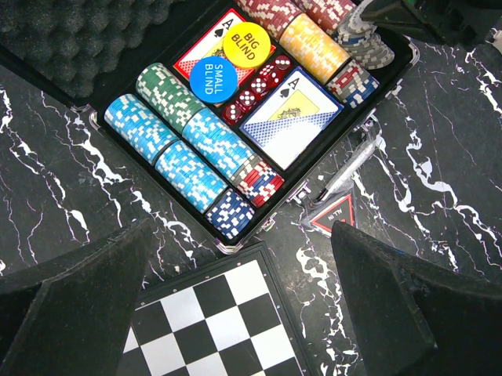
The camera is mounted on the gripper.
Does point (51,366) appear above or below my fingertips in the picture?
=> below
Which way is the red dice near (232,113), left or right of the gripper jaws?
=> left
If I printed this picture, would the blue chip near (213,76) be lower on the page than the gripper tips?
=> no
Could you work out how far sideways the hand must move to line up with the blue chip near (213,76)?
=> left 1.2 in
